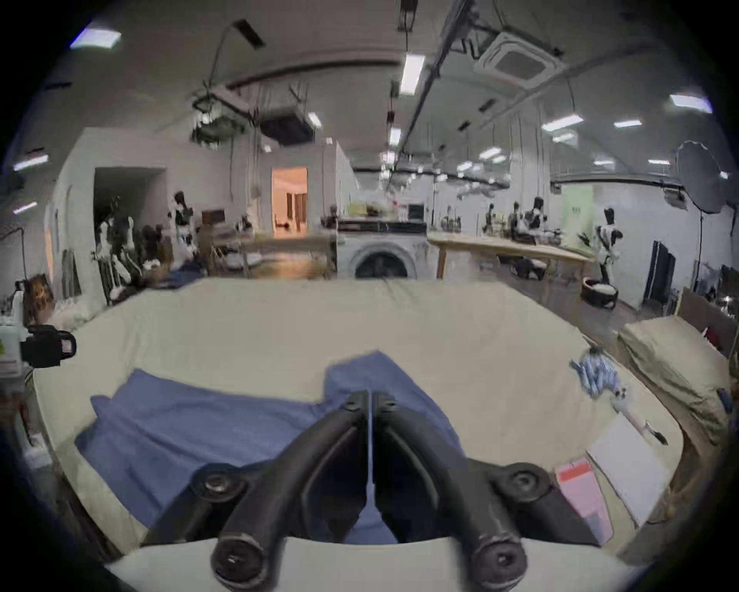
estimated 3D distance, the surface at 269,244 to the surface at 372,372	1.4 metres.
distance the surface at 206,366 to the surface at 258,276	1.5 metres.
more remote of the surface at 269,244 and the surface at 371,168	The surface at 371,168.
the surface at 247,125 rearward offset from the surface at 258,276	2.5 metres.
